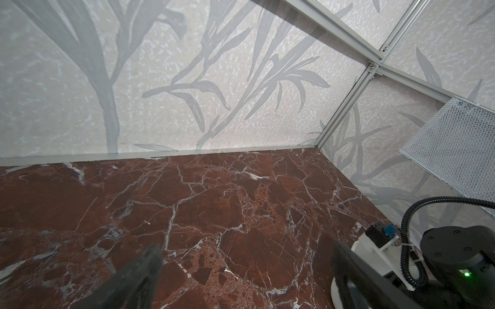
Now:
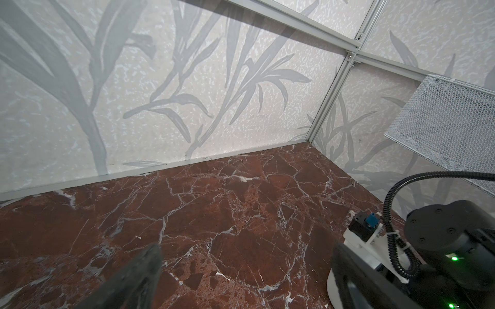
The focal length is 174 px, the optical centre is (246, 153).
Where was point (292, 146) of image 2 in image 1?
[302, 150]
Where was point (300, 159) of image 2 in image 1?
[309, 164]
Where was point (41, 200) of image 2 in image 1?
[49, 171]
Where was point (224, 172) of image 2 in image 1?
[235, 167]
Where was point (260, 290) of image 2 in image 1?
[268, 293]
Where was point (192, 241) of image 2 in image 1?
[202, 233]
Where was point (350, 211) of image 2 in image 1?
[357, 223]
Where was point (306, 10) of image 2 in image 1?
[339, 13]
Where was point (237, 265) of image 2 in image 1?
[246, 264]
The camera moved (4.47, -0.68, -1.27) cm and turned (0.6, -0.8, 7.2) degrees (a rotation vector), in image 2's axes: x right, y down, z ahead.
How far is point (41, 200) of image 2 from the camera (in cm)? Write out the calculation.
Match in image 1: (49, 171)
Lens distortion: small
Corrected for the turn = (49, 171) rotated by (-0.6, 0.8, -7.2) degrees = (58, 197)
Shift in x = 58 − 41 = 17 px
Pixels from centre = 58 − 246 = -188 px
Depth = (focal length × move right − pixels from centre × move ahead) / shift = (174 × 4.47 − (-188) × (-1.27)) / 17 = (777.78 − 238.76) / 17 = 539.02 / 17 = 31.7 cm
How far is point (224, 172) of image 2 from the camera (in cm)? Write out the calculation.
Match in image 1: (235, 167)
Lens distortion: small
Corrected for the turn = (235, 167) rotated by (-0.6, 0.8, -7.2) degrees = (239, 170)
Shift in x = 239 − 224 = 15 px
Pixels from centre = 239 − 246 = -7 px
Depth = (focal length × move right − pixels from centre × move ahead) / shift = (174 × 4.47 − (-7) × (-1.27)) / 15 = (777.78 − 8.89) / 15 = 768.89 / 15 = 51.3 cm
